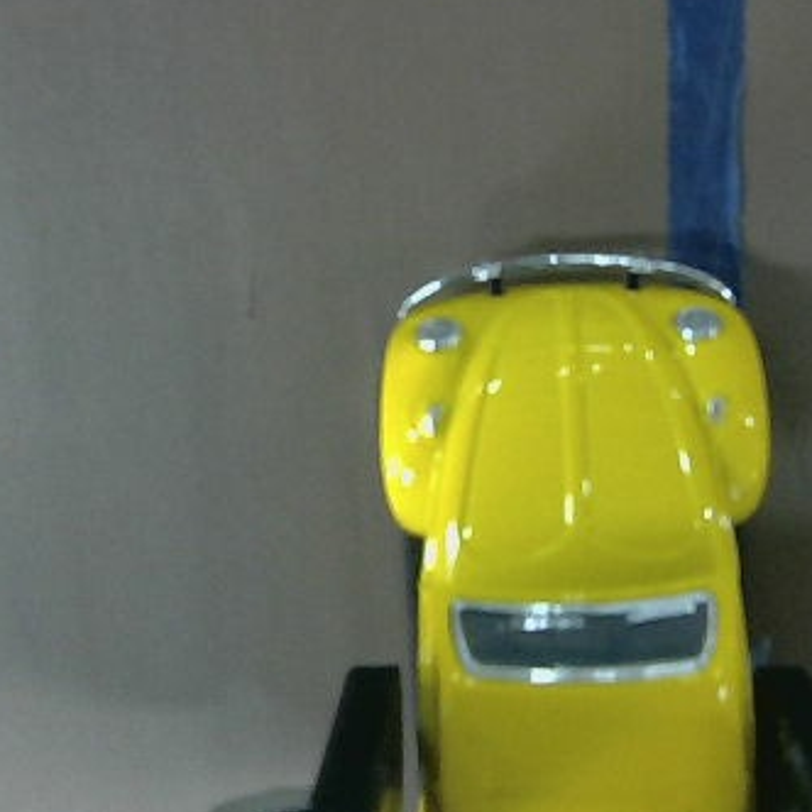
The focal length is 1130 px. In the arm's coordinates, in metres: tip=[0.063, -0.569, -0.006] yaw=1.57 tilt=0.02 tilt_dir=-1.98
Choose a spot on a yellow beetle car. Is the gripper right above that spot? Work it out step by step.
Yellow beetle car: at (575, 419)
Spot straight below the gripper: (576, 731)
Offset right in the image ≈ 0.000 m
Offset up in the image ≈ 0.048 m
Image right, in the arm's axes = (cos(yaw), sin(yaw)) = (cos(1.57), sin(1.57)) = (0.001, 1.000)
Image up, in the arm's axes = (-sin(yaw), cos(yaw)) = (-1.000, 0.001)
Move = offset right × image right + offset up × image up = 0.000 × (0.001, 1.000) + 0.048 × (-1.000, 0.001) = (-0.048, 0.000) m
Target = tip + move = (0.063, -0.569) + (-0.048, 0.000) = (0.015, -0.569) m
Length of the move = √((-0.048)² + 0.000²) = 0.048 m
Lined up (within 0.02 m)? 0.048 ≥ 0.02, so no
